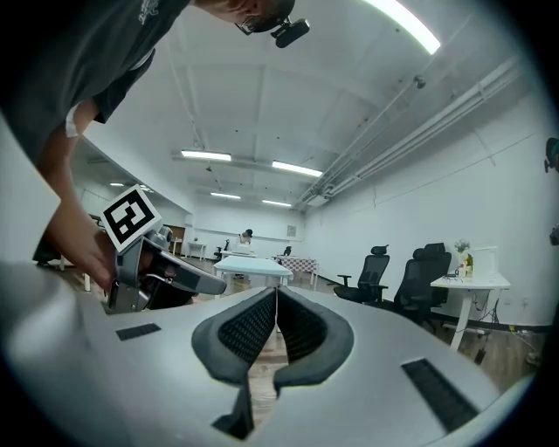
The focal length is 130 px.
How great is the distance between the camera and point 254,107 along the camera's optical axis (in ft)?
7.580

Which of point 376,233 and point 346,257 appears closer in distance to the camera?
point 376,233

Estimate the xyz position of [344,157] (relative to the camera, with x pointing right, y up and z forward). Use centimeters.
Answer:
(183.3, 176.6, 314.1)

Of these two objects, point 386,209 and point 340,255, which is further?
point 340,255

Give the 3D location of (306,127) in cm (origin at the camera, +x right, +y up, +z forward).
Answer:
(68.6, 225.7, 267.7)

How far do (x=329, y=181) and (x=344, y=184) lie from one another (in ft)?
2.559

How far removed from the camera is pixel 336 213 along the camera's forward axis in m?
4.276

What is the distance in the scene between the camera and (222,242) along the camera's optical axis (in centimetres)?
581.5

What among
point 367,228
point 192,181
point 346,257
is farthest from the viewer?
point 192,181

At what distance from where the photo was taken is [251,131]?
9.673 feet

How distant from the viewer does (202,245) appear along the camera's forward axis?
5572 mm

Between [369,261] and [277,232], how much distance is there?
463.6 cm

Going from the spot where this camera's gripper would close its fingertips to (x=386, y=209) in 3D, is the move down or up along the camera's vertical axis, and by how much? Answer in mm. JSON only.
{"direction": "up", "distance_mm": 343}

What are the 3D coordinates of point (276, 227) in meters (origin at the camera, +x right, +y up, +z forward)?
(-0.032, -0.237, 6.243)

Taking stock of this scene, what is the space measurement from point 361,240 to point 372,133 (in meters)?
2.527

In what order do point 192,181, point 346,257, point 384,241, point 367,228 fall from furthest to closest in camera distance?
point 192,181, point 346,257, point 367,228, point 384,241

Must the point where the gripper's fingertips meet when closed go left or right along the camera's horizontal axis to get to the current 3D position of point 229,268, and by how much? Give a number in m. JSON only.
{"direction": "left", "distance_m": 0.482}

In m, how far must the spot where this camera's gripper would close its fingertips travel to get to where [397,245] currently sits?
3.001

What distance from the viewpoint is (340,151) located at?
10.496ft

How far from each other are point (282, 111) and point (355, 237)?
139.99 inches

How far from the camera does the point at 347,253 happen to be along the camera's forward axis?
341.8cm

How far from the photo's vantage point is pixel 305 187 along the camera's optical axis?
200.71 inches

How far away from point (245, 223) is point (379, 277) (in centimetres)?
544.1

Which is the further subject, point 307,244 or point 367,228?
point 307,244

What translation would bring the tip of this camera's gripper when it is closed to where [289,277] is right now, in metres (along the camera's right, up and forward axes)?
(0.143, -0.546, 1.267)

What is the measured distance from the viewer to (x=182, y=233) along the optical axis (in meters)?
5.316

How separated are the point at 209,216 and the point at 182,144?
3346 millimetres
